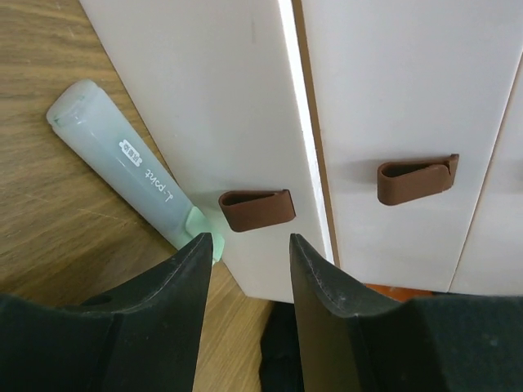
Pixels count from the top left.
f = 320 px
**Question:** Pick the farther one: the spot at (438, 242) or the pale-green highlighter at pixel (122, 163).
**Answer:** spot at (438, 242)

**Question:** Pick the farther one: the spot at (3, 161) or the spot at (331, 326).
**Answer:** spot at (3, 161)

**Question:** Pick the farther one: the spot at (381, 257) or the spot at (119, 101).
**Answer:** spot at (381, 257)

